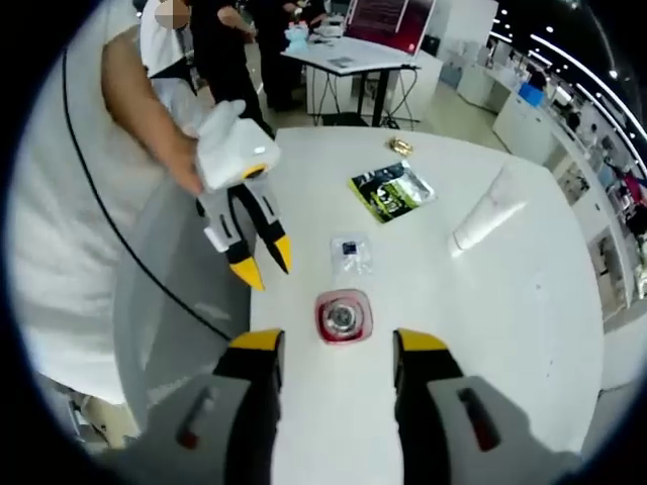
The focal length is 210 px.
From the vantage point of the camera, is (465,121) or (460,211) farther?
(465,121)

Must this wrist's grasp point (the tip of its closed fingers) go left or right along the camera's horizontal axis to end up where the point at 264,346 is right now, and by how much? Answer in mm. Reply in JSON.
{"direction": "left", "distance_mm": 44}

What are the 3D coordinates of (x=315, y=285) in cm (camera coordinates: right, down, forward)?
(-3.0, 7.2, 30.9)

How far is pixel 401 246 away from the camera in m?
0.347

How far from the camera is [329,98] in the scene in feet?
5.318

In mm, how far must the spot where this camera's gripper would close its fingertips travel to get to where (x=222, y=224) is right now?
163

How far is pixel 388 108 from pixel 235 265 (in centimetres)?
215.9

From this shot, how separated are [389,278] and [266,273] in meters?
0.192

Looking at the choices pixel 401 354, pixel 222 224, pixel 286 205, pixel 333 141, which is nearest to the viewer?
pixel 401 354

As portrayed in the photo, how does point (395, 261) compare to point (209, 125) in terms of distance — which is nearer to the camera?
point (209, 125)

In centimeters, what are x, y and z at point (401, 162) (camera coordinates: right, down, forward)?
(15.0, -17.1, 44.6)

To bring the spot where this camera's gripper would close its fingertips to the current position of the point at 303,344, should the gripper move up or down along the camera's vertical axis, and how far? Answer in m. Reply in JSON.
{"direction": "down", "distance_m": 0.094}

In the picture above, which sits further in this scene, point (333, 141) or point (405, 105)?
point (405, 105)

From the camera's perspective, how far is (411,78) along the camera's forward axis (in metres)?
1.440

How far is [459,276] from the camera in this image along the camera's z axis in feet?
1.067

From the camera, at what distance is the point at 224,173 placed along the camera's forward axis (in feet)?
0.524

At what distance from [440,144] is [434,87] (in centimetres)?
166.5

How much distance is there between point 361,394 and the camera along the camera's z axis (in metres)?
0.235

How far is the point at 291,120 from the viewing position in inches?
69.36

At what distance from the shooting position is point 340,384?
0.794ft

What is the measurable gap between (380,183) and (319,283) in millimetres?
230

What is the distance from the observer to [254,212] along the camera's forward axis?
0.250 m

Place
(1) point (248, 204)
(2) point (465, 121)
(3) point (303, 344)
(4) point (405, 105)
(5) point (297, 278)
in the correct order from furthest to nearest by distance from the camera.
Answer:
(2) point (465, 121), (4) point (405, 105), (5) point (297, 278), (3) point (303, 344), (1) point (248, 204)

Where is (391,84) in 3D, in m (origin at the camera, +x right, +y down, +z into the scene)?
(0.534, -1.464, 1.594)

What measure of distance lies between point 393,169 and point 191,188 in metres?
0.386

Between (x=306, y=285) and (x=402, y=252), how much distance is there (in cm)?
16.5

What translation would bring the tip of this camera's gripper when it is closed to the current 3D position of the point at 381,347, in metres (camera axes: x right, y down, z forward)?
(0.054, 0.102, 0.142)
